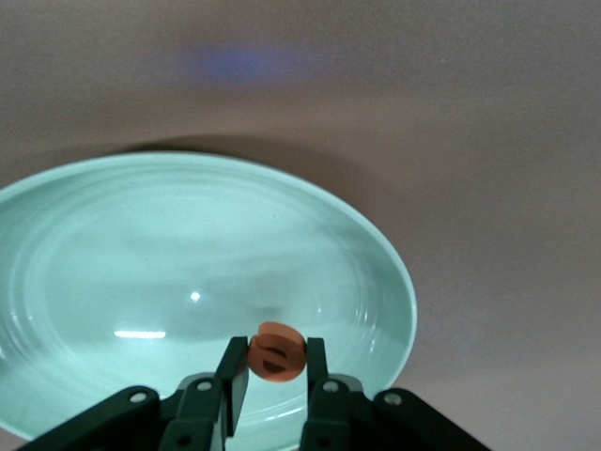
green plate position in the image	141,263
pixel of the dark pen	Can't see any dark pen
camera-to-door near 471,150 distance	No door in this image
